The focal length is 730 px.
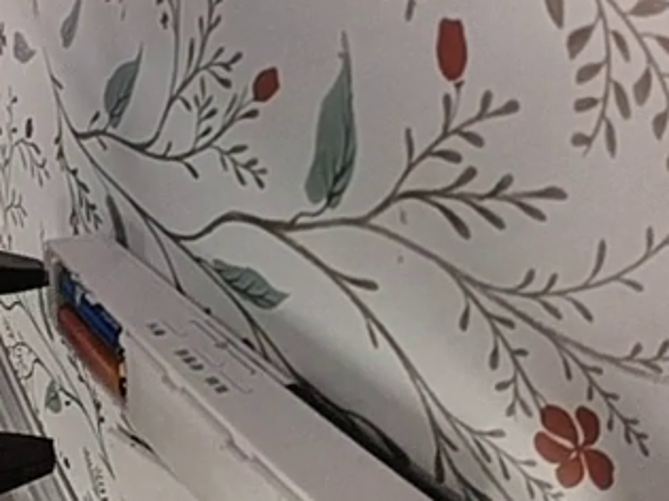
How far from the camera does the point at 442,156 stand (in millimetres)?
111

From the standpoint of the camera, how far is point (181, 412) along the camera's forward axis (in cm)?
14.7

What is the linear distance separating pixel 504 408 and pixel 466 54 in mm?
55

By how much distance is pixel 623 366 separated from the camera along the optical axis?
0.304 ft

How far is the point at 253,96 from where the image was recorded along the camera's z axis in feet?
0.484

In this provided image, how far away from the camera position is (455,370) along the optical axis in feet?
0.386

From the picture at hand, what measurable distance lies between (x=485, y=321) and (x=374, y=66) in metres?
0.046

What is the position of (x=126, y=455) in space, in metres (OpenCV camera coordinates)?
(-0.075, 0.074, 0.248)

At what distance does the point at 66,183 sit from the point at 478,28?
0.183 meters

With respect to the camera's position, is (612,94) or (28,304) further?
(28,304)

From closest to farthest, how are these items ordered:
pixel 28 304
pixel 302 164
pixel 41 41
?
1. pixel 302 164
2. pixel 41 41
3. pixel 28 304

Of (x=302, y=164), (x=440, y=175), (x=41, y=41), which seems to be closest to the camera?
(x=440, y=175)

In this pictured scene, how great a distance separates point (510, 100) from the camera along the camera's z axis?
10.0 cm

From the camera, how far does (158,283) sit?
18.5 centimetres

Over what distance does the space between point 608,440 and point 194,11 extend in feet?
0.416

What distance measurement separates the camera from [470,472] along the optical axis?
0.387ft

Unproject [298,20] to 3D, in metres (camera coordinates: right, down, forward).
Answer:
(-0.007, -0.044, 0.133)

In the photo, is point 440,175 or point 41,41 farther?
point 41,41

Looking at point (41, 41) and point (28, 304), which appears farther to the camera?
point (28, 304)

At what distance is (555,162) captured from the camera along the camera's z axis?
0.314 ft

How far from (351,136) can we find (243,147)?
3.5 centimetres

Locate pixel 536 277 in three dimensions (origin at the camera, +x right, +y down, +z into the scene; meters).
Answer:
(0.029, 0.004, 0.102)

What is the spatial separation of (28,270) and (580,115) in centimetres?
14.4
